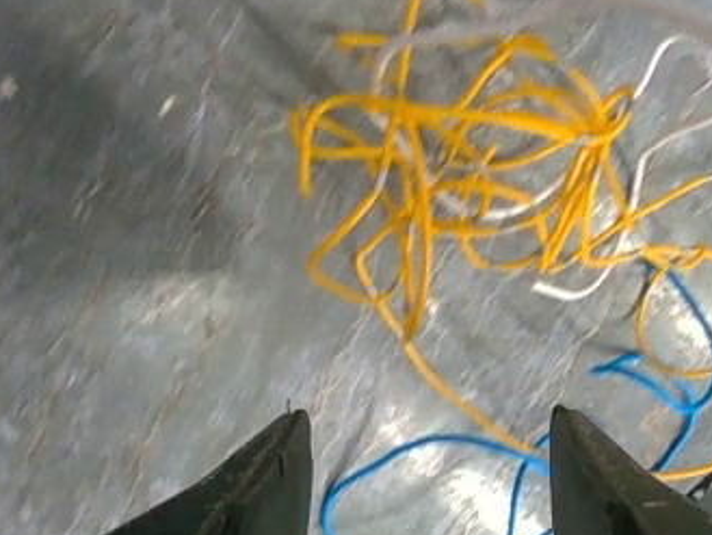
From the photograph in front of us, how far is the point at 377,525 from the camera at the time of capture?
0.219 meters

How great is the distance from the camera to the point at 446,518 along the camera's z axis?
0.226 m

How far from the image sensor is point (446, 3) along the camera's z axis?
16.6 cm

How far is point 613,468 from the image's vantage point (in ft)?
0.365

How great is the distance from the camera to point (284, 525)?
0.124 m

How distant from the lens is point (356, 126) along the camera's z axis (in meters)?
0.171

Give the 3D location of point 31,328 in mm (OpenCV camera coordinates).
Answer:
(-62, 12, 169)

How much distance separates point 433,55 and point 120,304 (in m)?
0.079

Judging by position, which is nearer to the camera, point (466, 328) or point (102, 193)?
point (102, 193)

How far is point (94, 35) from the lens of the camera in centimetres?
15.0

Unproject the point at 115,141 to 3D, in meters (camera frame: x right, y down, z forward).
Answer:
(-0.043, -0.022, 0.159)

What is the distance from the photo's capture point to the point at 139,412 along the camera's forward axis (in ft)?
0.602

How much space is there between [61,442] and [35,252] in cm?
4.3

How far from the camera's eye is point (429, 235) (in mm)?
186

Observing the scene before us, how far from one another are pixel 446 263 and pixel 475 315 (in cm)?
1.7

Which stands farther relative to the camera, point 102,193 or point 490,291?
point 490,291

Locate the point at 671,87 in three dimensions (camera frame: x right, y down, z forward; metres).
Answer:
(0.072, -0.041, 0.190)

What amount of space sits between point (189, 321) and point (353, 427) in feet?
0.164

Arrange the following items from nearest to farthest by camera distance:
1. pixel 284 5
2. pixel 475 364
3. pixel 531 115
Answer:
1. pixel 284 5
2. pixel 531 115
3. pixel 475 364

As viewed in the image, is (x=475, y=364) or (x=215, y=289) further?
(x=475, y=364)

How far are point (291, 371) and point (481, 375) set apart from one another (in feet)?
0.160

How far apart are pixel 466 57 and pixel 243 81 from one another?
0.045 meters

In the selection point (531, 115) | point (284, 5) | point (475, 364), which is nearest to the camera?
point (284, 5)
